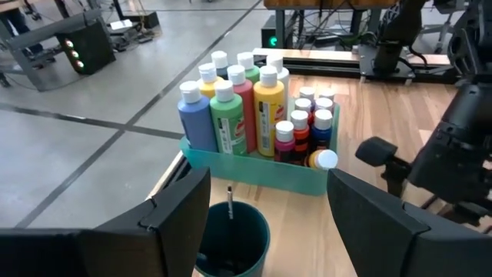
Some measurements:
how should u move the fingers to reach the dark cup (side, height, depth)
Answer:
It needs 3.1 cm left, 18.9 cm down and 14.8 cm forward.
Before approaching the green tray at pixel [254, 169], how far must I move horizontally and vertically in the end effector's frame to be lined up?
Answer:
In the gripper's frame, pointing the fingers straight at the green tray at pixel [254, 169] calls for a shift of 0.1 cm left and 12.2 cm down.
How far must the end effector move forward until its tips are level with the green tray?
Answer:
About 25.7 cm.
